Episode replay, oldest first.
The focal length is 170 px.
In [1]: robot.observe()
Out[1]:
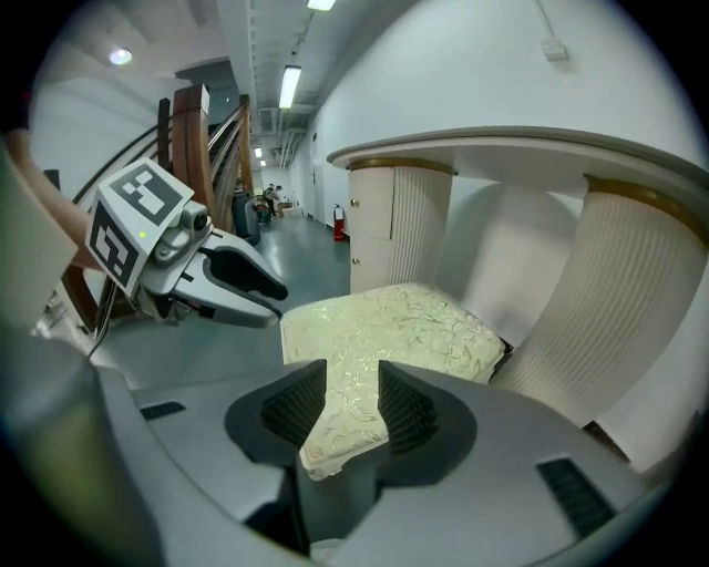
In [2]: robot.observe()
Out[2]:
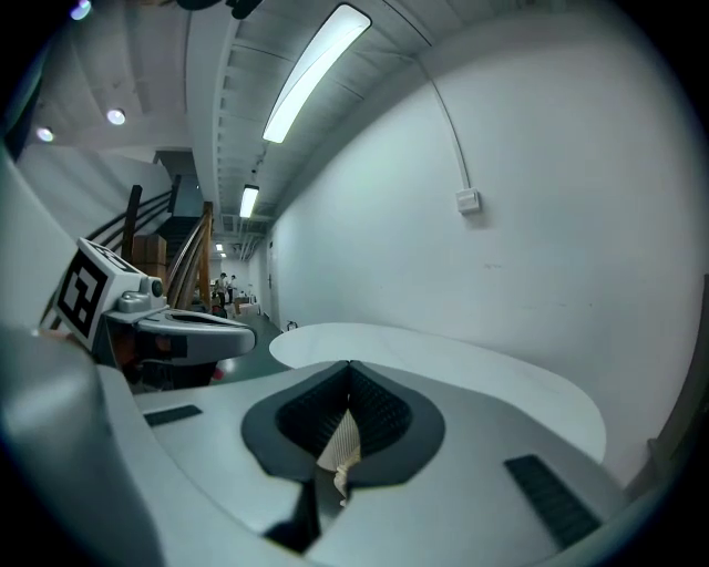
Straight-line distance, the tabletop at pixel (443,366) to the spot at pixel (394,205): 807 millimetres.
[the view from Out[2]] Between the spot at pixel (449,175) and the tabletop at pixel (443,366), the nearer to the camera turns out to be the tabletop at pixel (443,366).
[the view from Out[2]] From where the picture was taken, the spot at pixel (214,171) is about 1503 millimetres away.
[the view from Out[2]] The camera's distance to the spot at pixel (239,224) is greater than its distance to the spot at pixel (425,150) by 2737 millimetres.
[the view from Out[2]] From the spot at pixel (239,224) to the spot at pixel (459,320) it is 4473 millimetres.
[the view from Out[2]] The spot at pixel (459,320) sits 633 millimetres from the camera.
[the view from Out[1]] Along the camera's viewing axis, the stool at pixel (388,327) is 262 millimetres out.
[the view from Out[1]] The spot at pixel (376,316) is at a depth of 285 millimetres.
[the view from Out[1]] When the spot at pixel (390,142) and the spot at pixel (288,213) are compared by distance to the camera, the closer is the spot at pixel (390,142).
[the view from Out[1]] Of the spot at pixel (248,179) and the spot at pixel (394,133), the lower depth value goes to the spot at pixel (394,133).
